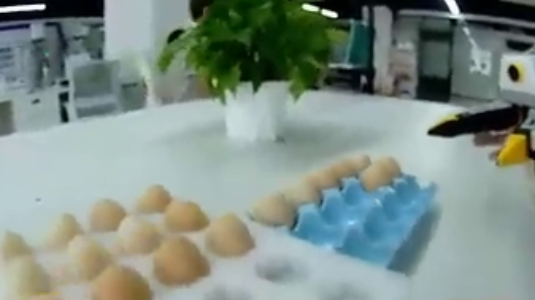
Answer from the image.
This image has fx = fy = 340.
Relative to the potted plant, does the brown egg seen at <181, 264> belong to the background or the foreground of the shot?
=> The foreground.
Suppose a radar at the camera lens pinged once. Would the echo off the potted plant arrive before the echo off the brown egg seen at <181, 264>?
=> No.
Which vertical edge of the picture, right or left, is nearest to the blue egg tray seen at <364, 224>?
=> Right.
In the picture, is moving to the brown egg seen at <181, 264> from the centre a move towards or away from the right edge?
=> Away from.
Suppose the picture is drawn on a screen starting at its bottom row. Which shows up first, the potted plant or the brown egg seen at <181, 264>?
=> The brown egg.
